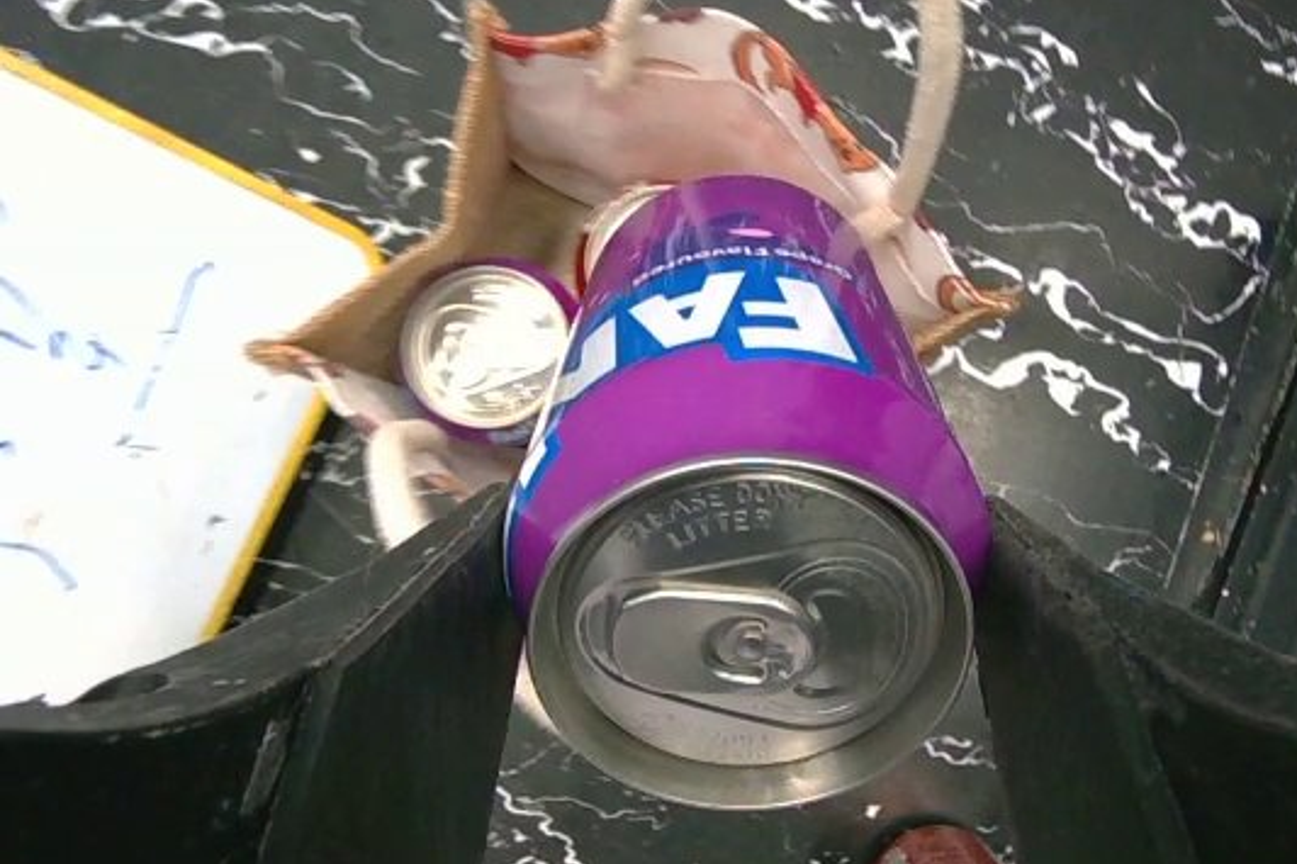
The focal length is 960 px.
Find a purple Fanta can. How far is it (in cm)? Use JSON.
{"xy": [748, 522], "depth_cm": 10.7}
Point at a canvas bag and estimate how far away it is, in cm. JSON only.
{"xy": [646, 96], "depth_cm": 34.2}
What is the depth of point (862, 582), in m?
0.112
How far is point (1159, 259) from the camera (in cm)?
46.4
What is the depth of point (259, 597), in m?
0.410
